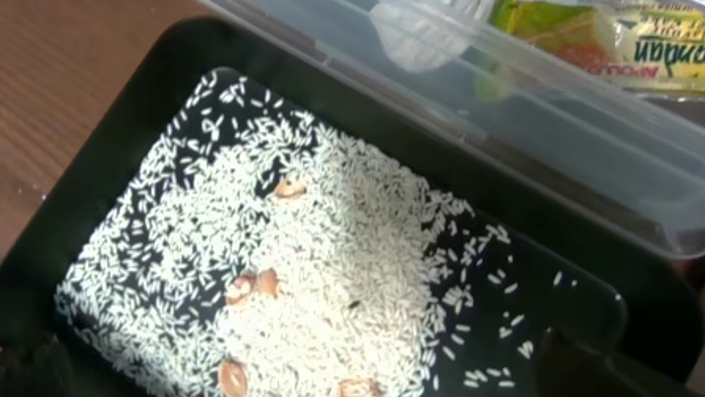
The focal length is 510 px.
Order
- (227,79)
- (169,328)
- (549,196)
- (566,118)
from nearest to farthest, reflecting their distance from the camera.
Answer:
(566,118) < (549,196) < (169,328) < (227,79)

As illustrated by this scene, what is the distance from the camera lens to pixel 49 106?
0.28 metres

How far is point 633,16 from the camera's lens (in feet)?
0.86

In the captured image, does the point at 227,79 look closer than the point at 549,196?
No

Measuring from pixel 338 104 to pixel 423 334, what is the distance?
120 millimetres

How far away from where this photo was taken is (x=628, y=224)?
25.6 centimetres

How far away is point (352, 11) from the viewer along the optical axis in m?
0.21

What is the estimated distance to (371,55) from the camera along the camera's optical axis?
0.25 m

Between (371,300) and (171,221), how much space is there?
0.11 meters

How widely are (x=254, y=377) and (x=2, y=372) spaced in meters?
0.19

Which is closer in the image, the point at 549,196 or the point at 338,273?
the point at 549,196

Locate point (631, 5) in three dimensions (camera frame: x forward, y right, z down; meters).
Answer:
(0.260, 0.135, -0.095)

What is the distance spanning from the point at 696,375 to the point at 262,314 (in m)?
0.20

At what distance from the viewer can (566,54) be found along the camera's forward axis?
0.26 meters

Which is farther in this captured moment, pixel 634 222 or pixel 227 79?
pixel 227 79

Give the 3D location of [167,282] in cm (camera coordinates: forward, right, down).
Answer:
(26.0, -9.7, 4.4)

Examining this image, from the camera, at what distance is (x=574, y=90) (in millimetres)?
176

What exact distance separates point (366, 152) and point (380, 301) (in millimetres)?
76

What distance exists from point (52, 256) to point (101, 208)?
0.111 feet

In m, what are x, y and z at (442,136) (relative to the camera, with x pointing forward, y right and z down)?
(0.245, 0.041, -0.029)

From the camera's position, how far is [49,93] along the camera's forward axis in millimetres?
286

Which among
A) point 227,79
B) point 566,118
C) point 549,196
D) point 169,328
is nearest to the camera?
point 566,118

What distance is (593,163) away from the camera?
0.736 feet
